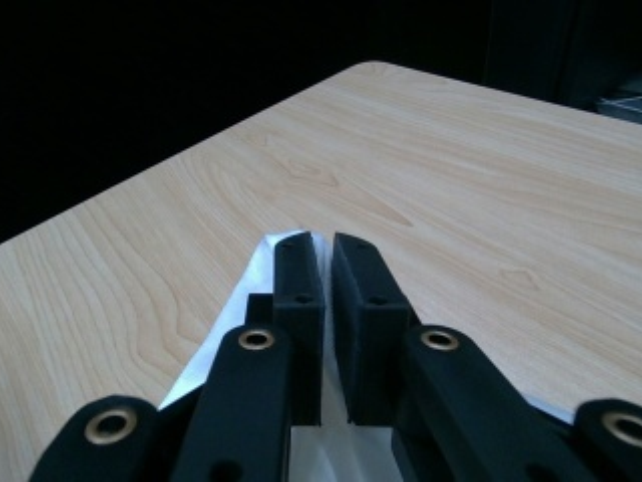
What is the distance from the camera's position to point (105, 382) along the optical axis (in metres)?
0.231

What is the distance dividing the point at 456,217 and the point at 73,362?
0.256 m

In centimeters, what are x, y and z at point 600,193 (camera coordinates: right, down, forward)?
(18.0, -3.1, 29.8)

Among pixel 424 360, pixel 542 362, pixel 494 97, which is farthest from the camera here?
pixel 494 97

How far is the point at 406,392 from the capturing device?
74 millimetres

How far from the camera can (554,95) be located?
1.343 meters

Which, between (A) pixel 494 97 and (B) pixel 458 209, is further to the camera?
(A) pixel 494 97

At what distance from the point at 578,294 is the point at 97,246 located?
1.048ft

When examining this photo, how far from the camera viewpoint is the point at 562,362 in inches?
8.44

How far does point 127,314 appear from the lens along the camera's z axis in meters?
0.267

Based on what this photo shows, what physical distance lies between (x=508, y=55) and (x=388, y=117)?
3.623 feet

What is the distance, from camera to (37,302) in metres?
0.285

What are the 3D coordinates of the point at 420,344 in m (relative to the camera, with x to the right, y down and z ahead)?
(0.016, 0.017, 0.073)

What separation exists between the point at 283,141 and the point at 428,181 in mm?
143

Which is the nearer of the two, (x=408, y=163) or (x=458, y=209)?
(x=458, y=209)

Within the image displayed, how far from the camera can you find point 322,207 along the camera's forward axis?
323 millimetres

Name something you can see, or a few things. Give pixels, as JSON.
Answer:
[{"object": "cloth", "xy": [239, 314]}]

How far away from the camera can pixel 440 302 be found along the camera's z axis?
248 mm
